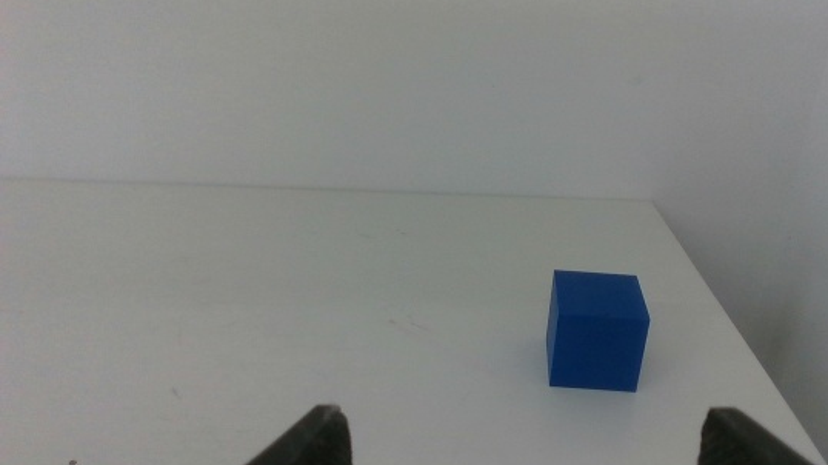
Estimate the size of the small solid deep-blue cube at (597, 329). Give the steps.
True span ≈ 6.7 cm
Edge pixels: (594, 388), (601, 273)
Apparent span = √((601 - 594)² + (388 - 273)²) = 115 px
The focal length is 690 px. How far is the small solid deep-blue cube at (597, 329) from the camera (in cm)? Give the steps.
Depth = focal length · true span / apparent span = 690 · 6.7 / 115 = 40.2 cm
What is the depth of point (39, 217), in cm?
55.2
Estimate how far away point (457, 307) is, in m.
0.468
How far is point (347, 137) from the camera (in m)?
0.618
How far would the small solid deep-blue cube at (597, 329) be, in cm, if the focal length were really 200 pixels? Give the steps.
Depth = focal length · true span / apparent span = 200 · 6.7 / 115 = 11.7 cm
